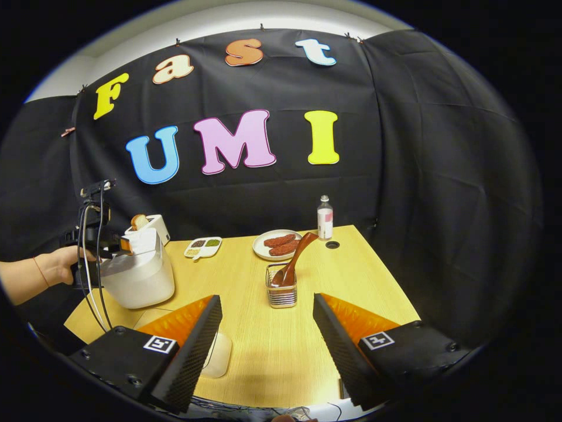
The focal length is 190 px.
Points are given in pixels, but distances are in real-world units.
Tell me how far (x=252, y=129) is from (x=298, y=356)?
3.036ft

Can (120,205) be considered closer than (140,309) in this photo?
No

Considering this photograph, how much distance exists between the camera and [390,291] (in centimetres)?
41.3

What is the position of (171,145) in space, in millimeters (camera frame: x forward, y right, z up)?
(746, -523, 372)

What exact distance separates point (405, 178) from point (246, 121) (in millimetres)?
824

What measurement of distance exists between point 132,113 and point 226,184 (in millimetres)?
737

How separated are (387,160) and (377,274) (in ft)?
2.272

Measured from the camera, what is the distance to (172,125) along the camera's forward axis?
707mm

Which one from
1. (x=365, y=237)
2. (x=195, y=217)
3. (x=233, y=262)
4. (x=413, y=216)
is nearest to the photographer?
(x=233, y=262)

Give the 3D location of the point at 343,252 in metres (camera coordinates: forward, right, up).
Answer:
(0.640, 0.229, -0.168)

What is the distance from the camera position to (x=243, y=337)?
0.338 metres

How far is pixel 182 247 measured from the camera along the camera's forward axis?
798 millimetres

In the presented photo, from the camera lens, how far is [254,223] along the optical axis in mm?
953

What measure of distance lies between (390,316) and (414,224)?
62.2cm

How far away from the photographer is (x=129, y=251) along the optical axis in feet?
1.210

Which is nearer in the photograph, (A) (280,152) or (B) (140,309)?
(B) (140,309)

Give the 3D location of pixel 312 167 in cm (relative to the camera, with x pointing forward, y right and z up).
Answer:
(86.9, 15.2, 23.7)

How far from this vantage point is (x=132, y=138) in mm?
676

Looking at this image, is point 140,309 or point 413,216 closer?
point 140,309

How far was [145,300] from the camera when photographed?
1.241 ft

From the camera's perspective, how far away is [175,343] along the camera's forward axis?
0.187 ft

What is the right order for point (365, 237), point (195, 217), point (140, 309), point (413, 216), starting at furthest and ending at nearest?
point (365, 237), point (195, 217), point (413, 216), point (140, 309)

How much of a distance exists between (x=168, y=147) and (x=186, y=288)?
73.4 centimetres
